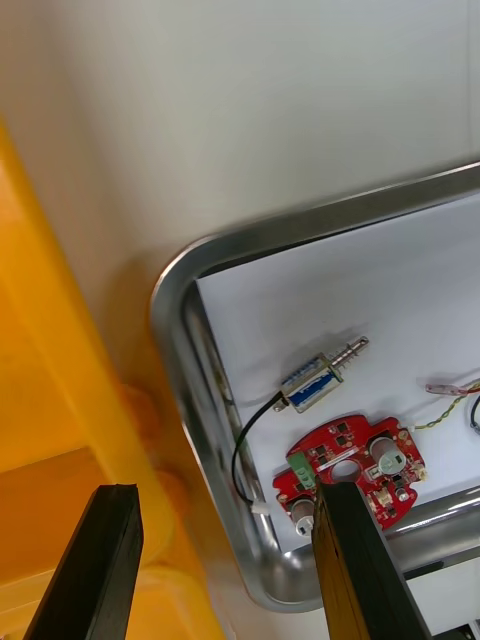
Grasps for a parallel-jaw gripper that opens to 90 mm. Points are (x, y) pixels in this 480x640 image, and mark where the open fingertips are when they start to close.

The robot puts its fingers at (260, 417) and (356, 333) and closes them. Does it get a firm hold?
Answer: Yes

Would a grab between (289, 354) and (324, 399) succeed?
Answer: Yes

